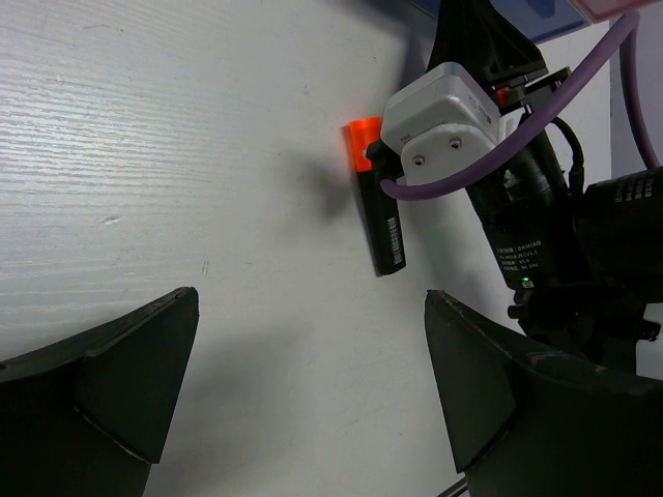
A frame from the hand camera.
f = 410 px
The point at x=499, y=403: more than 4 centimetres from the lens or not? yes
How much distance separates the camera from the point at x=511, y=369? roughly 8 centimetres
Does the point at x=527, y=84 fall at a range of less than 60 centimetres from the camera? yes
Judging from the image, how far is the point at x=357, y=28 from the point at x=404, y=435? roughly 30 centimetres
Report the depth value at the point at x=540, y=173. roughly 22 centimetres
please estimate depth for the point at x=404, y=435 roughly 31 centimetres
